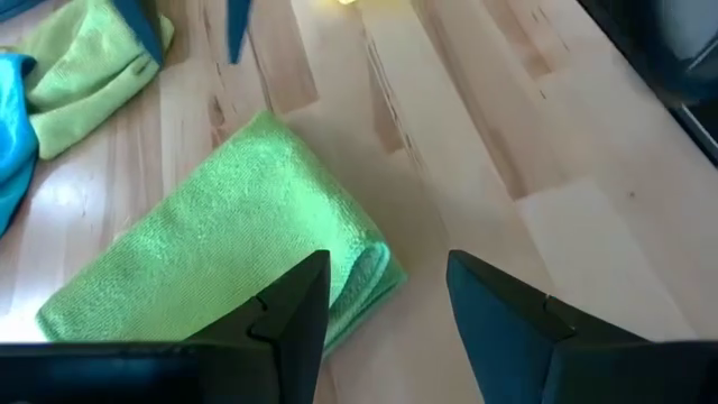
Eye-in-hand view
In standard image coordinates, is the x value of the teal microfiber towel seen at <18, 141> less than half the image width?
Yes.
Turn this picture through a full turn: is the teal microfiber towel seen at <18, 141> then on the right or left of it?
Left.
